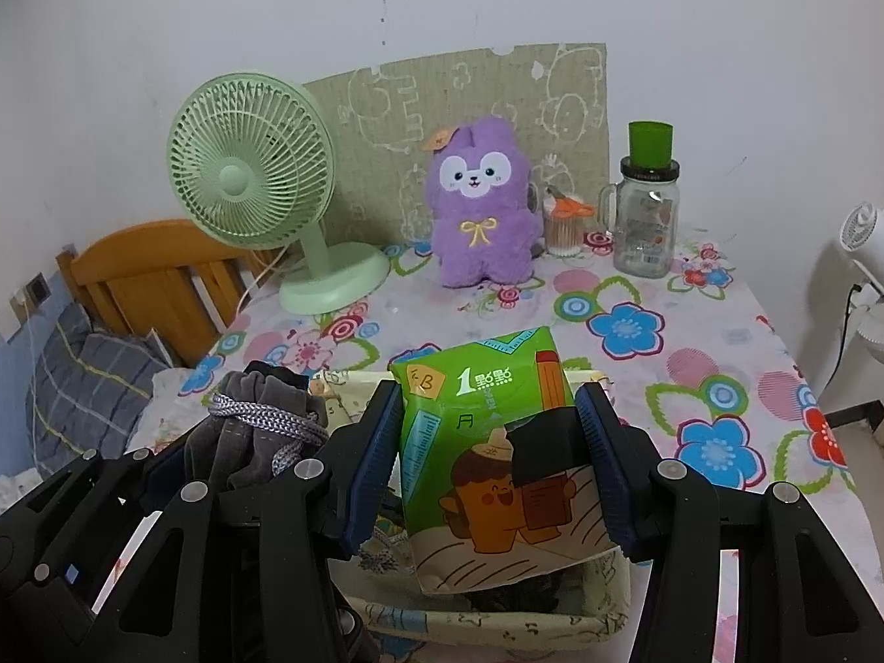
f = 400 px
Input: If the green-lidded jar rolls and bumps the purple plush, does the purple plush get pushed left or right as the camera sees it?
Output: Left
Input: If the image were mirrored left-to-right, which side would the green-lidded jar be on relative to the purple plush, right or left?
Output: Left
